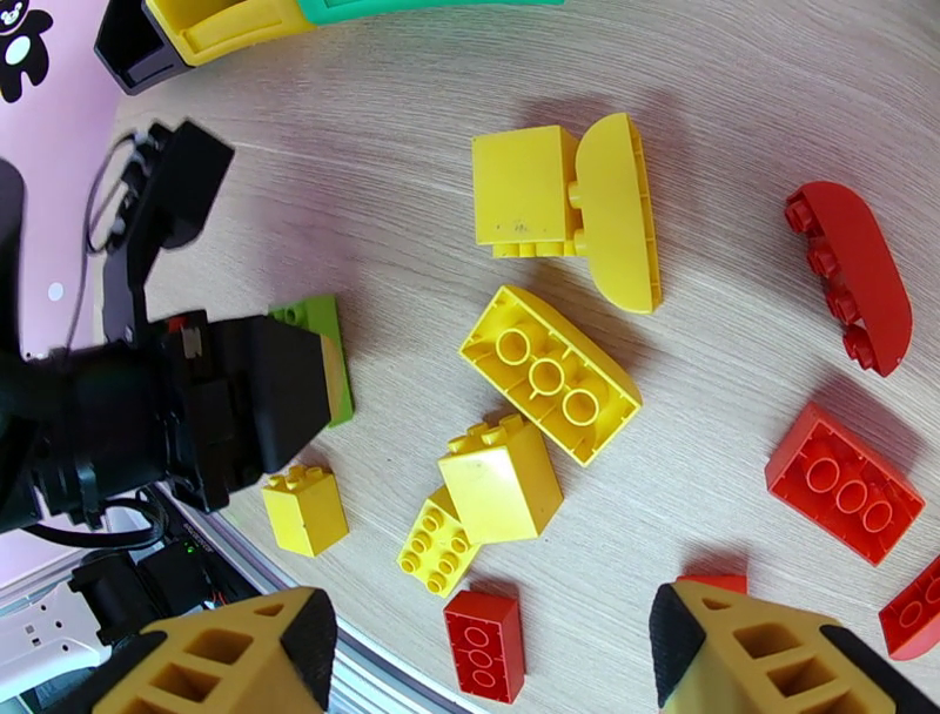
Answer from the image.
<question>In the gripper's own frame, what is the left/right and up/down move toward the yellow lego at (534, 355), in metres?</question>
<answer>right: 0.015 / up: 0.009</answer>
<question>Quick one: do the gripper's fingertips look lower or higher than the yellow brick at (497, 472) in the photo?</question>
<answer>lower</answer>
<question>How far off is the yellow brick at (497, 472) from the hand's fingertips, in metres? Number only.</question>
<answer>0.090</answer>
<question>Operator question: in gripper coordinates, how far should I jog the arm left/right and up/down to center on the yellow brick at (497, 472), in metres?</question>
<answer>right: 0.002 / down: 0.030</answer>
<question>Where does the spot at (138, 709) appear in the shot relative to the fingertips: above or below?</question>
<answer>below</answer>
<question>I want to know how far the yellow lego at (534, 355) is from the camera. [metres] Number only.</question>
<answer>0.175</answer>
